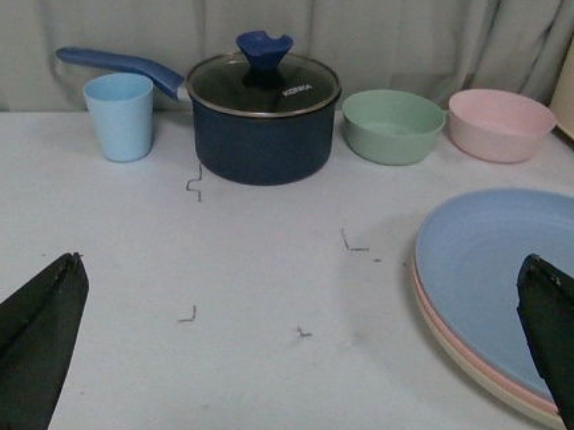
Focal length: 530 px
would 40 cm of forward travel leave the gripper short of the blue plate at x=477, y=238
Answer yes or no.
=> No.
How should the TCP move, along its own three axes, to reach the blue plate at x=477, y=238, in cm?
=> Right by 20.5 cm, down by 24.2 cm, forward by 29.5 cm.
